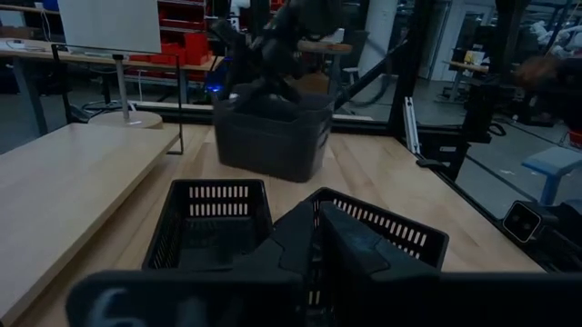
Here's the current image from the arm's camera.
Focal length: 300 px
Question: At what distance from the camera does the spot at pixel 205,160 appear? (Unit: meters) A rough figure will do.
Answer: 0.55 m.

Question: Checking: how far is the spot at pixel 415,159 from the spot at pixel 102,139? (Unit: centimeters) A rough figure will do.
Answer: 62 cm.

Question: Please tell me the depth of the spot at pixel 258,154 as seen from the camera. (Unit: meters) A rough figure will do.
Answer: 0.50 m.

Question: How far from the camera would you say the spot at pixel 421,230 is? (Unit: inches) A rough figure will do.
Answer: 12 in.

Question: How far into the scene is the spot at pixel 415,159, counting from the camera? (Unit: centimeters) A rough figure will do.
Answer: 66 cm.

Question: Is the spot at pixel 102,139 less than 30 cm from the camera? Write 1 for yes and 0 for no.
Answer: 0

